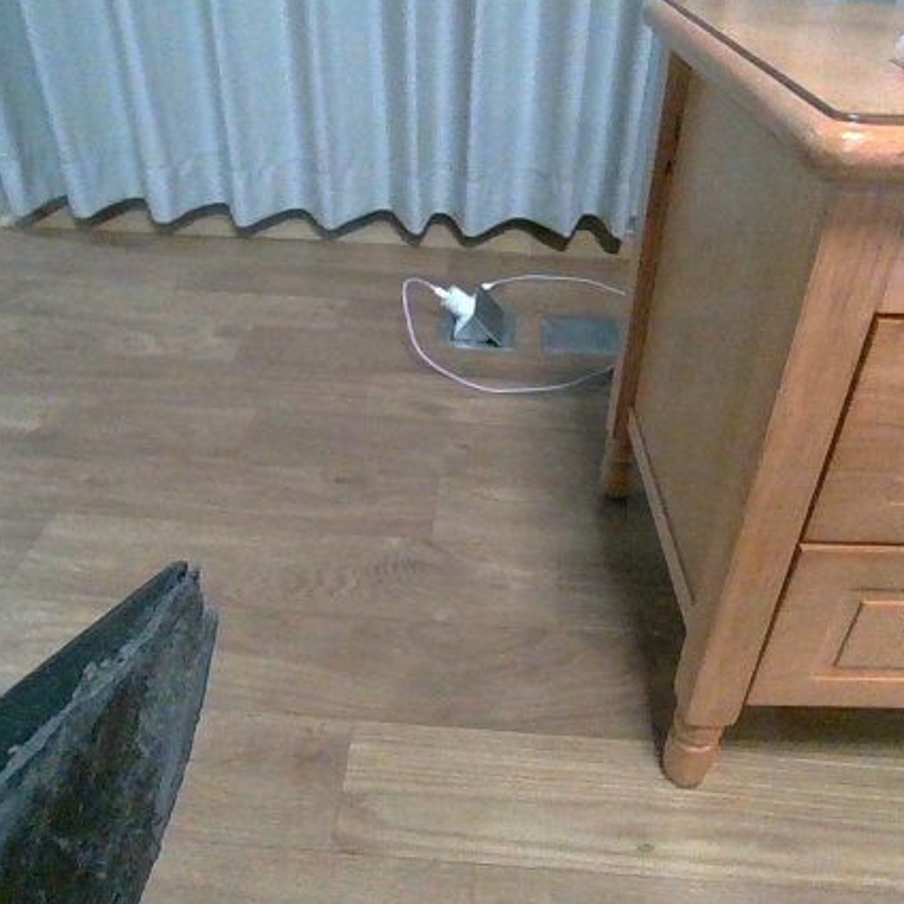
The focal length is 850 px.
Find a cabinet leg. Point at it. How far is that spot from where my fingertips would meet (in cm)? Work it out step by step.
Where the fingertips would meet: pixel (552, 583), depth ≈ 10.2 cm
Cabinet leg: pixel (691, 747), depth ≈ 63.1 cm
Forward = object depth − fingertip depth = 63.1 − 10.2 = 52.9 cm
Right of the fingertips ≈ 15.8 cm
Down from the fingertips ≈ 21.9 cm
Total distance = √(forward² + right² + down²) = √(52.9² + 15.8² + 21.9²) = 59.4 cm
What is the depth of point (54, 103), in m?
1.429
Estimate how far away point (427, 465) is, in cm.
101.5
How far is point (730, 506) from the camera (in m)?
0.512
